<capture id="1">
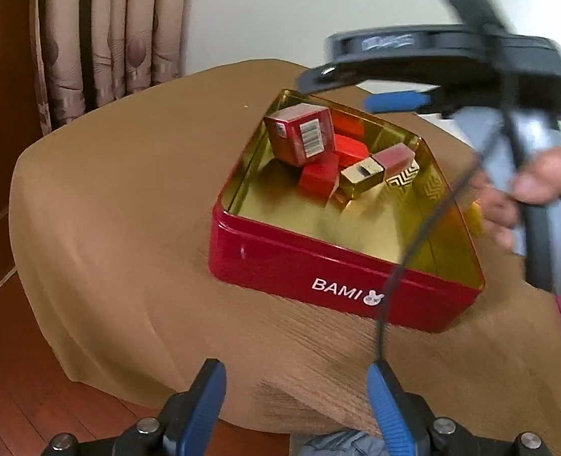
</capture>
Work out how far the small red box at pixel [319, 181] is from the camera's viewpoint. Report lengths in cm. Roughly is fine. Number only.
28
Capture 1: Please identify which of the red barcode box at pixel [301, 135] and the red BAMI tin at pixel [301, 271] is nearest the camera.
red BAMI tin
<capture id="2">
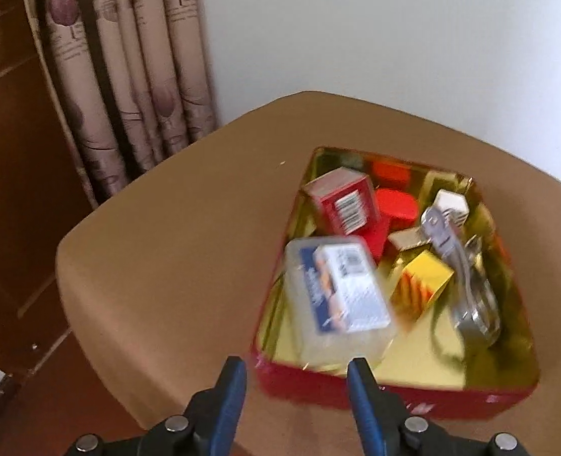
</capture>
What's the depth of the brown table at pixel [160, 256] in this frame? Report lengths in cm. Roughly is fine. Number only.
28
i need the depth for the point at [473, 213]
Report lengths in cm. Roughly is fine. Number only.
27
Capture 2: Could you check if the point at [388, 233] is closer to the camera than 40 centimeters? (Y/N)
Y
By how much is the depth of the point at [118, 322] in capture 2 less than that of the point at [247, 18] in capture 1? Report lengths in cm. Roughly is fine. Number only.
41
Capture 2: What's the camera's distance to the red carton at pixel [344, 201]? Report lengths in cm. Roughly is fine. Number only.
25
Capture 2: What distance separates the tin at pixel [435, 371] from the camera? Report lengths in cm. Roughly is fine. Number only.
18
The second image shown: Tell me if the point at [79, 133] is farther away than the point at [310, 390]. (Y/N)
Y
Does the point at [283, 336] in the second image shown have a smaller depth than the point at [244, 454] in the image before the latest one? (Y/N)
Y
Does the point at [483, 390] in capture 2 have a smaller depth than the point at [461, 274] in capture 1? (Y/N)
Y
